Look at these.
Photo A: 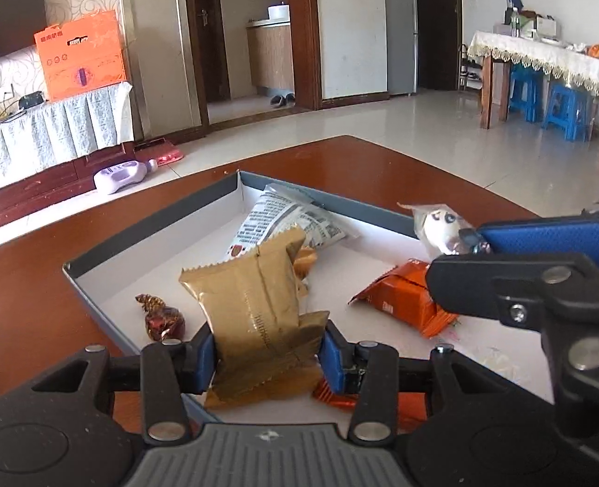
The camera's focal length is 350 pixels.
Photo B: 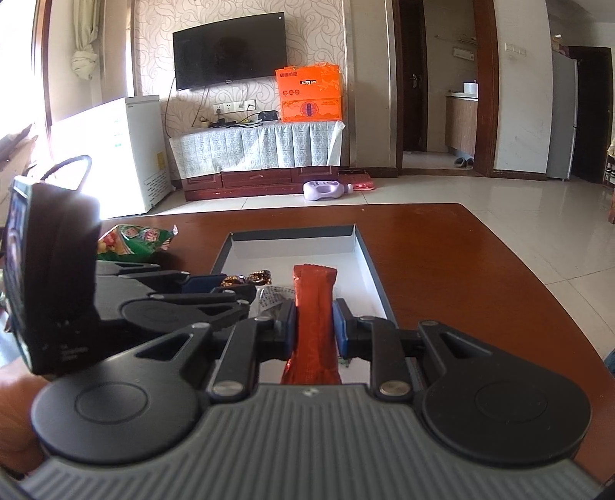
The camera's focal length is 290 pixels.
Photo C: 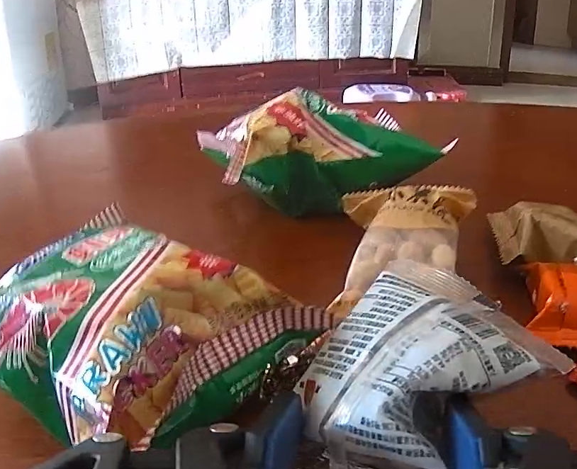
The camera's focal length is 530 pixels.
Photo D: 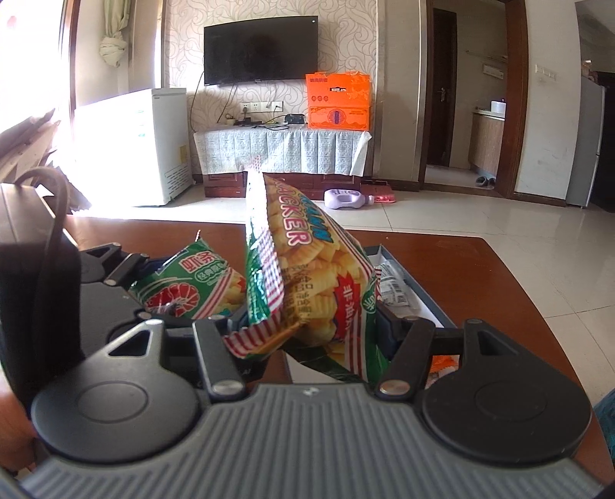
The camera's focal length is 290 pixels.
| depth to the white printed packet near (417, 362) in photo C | 13 cm. |
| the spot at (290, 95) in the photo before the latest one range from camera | 30 cm. |
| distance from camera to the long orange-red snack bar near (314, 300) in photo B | 13 cm. |
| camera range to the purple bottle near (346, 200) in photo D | 182 cm. |
